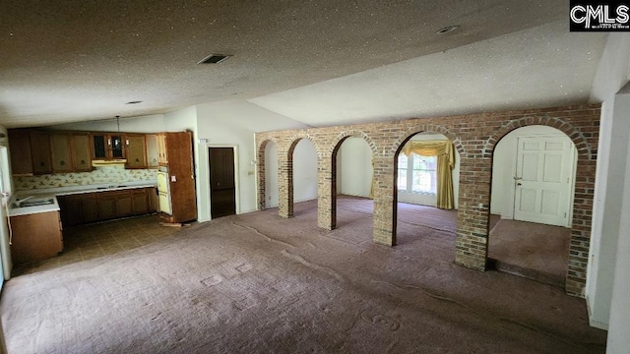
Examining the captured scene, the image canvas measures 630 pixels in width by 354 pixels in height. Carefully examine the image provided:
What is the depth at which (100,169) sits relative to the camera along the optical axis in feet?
22.8

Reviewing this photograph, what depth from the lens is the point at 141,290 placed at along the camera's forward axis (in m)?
3.58

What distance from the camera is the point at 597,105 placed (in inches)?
122

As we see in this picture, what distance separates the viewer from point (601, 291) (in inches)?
107

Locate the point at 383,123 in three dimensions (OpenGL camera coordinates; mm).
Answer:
(1227, 962, -4953)

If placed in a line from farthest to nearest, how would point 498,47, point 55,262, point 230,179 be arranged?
point 230,179 → point 55,262 → point 498,47

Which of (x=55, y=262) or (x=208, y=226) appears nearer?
(x=55, y=262)

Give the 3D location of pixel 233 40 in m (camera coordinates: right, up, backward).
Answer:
(-0.46, 0.78, -1.57)

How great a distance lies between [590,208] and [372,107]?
4073 millimetres

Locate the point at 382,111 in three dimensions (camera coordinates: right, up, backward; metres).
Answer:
(1.57, 1.52, -6.41)

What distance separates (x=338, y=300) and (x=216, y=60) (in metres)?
2.84

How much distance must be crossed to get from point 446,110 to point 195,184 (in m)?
5.93

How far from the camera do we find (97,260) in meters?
4.55

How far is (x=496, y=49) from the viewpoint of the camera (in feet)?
10.5

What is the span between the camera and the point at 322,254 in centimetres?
471

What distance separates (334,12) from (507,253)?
4.78 meters

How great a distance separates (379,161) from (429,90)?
150cm

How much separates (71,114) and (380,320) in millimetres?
5150

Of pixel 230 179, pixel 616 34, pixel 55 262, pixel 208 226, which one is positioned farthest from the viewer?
pixel 230 179

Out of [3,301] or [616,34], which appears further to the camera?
[3,301]

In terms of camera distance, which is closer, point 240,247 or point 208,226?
point 240,247

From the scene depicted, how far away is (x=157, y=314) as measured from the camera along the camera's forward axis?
307cm

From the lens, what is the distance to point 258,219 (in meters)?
6.92
